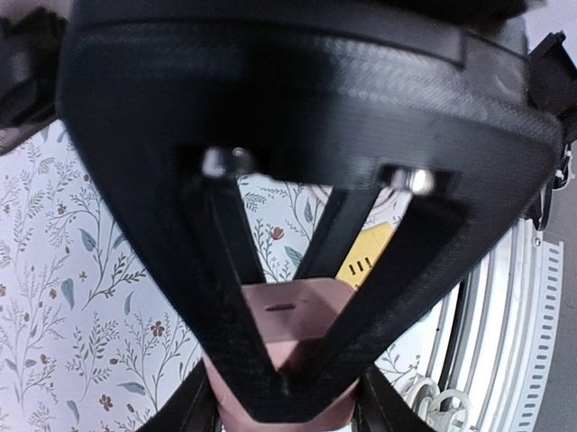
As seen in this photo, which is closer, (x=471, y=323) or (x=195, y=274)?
(x=195, y=274)

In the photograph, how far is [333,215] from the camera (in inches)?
3.66

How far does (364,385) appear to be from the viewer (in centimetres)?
7.6

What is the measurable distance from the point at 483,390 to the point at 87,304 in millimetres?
406

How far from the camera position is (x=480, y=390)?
0.224 m

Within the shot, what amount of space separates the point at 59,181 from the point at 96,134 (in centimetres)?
37.3

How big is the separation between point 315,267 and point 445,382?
24.6 cm

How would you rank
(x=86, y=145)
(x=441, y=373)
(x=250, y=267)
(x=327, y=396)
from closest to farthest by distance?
1. (x=86, y=145)
2. (x=327, y=396)
3. (x=250, y=267)
4. (x=441, y=373)

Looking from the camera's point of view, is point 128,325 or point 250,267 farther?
point 128,325

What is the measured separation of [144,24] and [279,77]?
1.4 cm

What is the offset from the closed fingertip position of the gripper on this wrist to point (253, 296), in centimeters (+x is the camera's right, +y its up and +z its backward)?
(-0.9, 2.9, 1.2)

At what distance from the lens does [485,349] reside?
23.7 cm

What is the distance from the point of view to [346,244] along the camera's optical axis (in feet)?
0.309

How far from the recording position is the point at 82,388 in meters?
0.232

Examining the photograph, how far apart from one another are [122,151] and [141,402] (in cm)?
30.2

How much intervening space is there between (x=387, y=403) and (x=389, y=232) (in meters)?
0.163

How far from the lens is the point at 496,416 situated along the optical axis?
0.213 m

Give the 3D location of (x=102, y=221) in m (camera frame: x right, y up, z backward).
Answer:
(-0.193, -0.011, -0.284)

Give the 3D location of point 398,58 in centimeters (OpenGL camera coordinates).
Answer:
(1.1, 1.4, -2.5)

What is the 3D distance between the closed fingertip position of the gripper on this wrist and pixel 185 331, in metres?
0.192

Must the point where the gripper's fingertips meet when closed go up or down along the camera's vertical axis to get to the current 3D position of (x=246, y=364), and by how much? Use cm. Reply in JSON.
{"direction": "up", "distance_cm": 2.5}

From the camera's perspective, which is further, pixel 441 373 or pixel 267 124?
pixel 441 373

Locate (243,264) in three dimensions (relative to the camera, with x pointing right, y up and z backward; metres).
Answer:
(-0.013, -0.016, -0.093)

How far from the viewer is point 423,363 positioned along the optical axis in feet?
0.781

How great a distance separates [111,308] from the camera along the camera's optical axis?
25.8 cm

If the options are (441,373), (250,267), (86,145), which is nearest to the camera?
(86,145)

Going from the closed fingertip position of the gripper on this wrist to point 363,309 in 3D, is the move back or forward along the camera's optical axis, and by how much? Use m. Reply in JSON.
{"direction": "back", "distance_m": 0.043}
